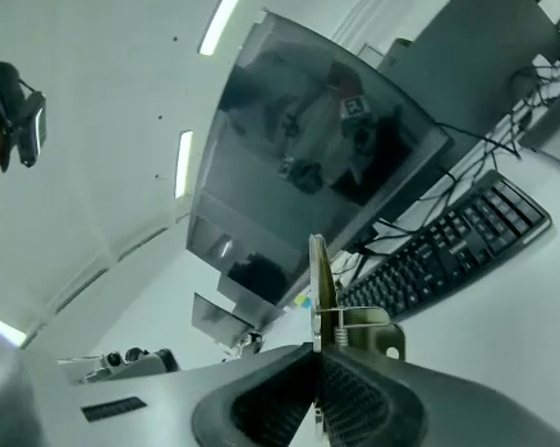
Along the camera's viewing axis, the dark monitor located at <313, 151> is 31.4 centimeters out.
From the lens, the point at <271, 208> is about 40.7 centimeters away.
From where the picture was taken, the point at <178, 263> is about 370.1 centimeters away.
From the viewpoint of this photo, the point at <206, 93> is 291.0 centimeters away.
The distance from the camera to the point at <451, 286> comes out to 17.8 centimeters.
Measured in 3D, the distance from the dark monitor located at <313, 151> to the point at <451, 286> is 29.4 centimeters.
